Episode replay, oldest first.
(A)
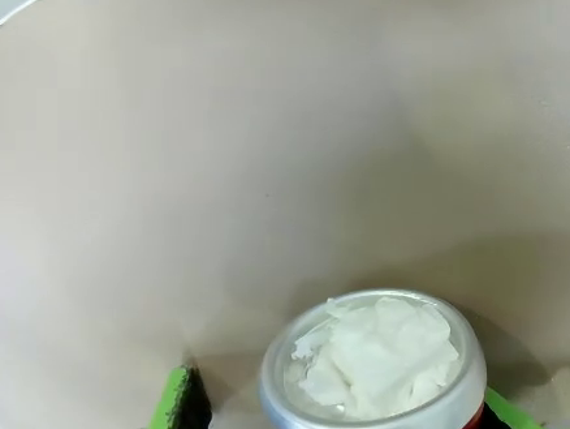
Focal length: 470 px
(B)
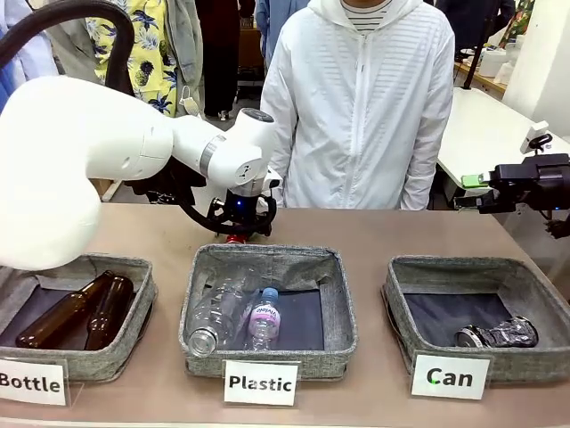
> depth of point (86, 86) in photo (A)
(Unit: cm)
12.0 cm
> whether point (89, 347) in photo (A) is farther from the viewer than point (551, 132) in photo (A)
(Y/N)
Y
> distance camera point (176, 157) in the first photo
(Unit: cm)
12.0 cm
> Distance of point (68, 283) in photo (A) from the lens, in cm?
14.5 cm
